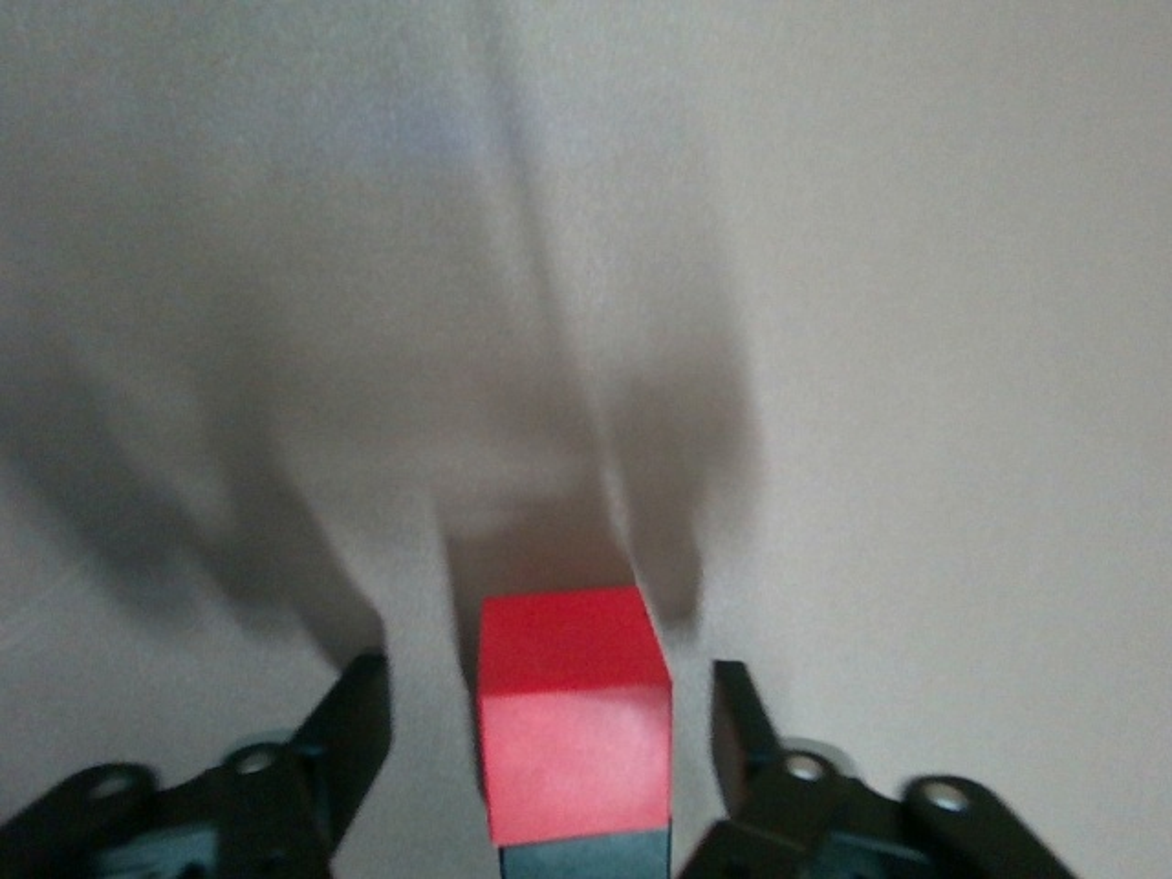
The physical length of the red cube at x=575, y=685 comes to roughly 4.7 cm.
The camera's distance to the red cube at x=575, y=685 comes out to 12.5 cm.
The width of the red cube at x=575, y=685 is 3.3 cm.
